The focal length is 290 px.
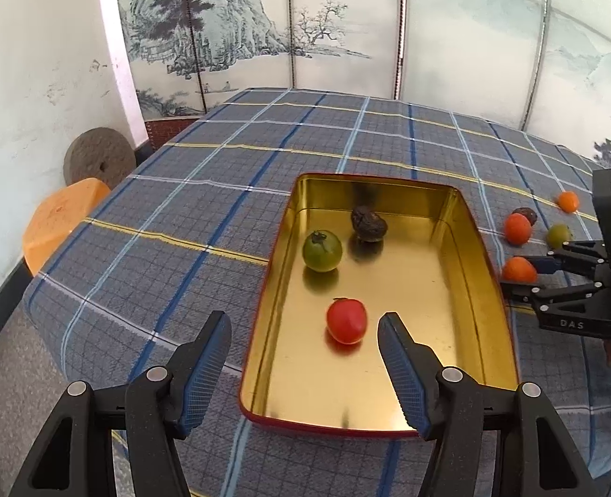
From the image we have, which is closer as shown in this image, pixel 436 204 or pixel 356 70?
pixel 436 204

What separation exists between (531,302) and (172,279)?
0.330 meters

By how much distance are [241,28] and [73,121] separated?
3.270 feet

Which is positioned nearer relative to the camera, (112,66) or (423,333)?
(423,333)

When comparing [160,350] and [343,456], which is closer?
[343,456]

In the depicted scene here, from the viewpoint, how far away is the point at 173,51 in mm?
1095

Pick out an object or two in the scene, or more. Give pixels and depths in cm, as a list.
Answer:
- blue-grey plaid cloth [217, 223]: 31.5 cm
- dark brown fruit [369, 223]: 26.6 cm
- orange stool [60, 223]: 58.1 cm
- red tomato [347, 320]: 20.0 cm
- green tomato [322, 250]: 23.9 cm
- painted folding screen [348, 5]: 74.0 cm

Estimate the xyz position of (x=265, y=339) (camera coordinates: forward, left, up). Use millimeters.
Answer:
(204, 29, -67)

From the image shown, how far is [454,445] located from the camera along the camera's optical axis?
4.8cm

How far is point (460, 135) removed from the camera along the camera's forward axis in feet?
1.588

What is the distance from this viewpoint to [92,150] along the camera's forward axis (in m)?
1.153

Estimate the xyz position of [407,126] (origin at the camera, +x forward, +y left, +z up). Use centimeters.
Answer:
(49.8, -19.8, 23.3)

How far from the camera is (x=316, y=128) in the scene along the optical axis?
485 millimetres

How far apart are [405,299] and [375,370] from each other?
7.1 cm

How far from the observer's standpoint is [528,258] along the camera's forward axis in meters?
0.232

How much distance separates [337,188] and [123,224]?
10.64 inches

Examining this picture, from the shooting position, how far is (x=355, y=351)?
0.210 m

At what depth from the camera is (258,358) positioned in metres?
0.192
